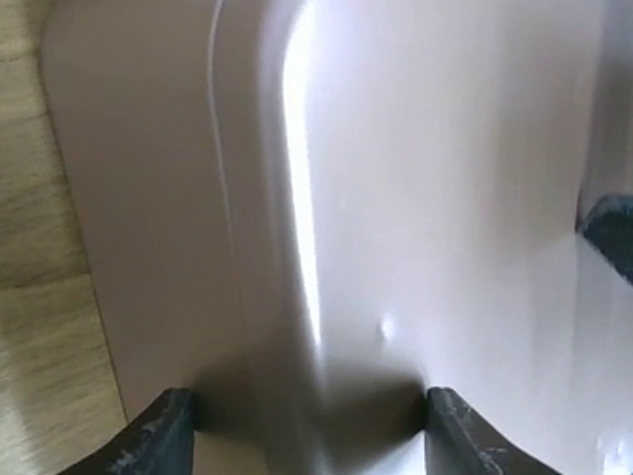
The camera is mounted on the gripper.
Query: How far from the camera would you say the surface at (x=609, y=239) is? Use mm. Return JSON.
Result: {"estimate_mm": 182}
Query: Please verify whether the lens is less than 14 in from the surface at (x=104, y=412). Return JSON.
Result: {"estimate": true}
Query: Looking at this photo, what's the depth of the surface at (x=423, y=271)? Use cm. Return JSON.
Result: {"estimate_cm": 13.9}
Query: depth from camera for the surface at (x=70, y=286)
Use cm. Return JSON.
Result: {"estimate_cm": 15.8}
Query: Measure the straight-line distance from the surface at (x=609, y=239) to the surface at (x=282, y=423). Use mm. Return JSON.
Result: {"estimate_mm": 101}
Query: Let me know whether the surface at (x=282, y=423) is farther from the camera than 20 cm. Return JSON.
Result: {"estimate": false}
